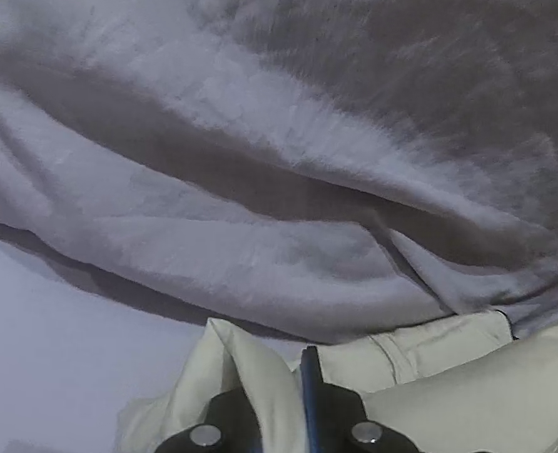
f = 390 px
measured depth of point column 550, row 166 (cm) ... 18
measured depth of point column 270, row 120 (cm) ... 19
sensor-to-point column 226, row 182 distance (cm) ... 21
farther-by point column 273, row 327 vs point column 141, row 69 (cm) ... 7
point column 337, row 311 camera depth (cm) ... 23
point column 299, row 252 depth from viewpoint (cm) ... 22
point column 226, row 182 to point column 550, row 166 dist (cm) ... 19
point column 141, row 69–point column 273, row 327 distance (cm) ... 17
